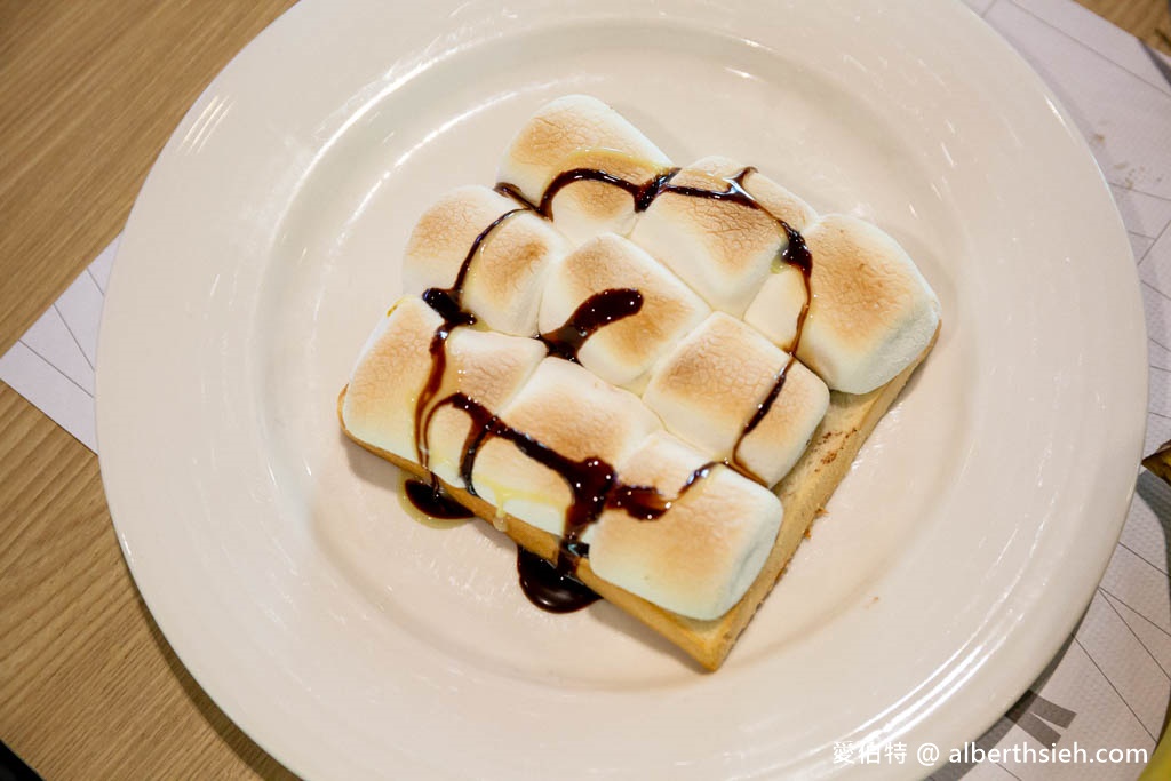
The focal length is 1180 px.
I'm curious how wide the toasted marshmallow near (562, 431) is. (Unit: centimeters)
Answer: 2.9
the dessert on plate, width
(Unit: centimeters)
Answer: 11.0
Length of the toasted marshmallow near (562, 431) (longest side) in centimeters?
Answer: 4.1
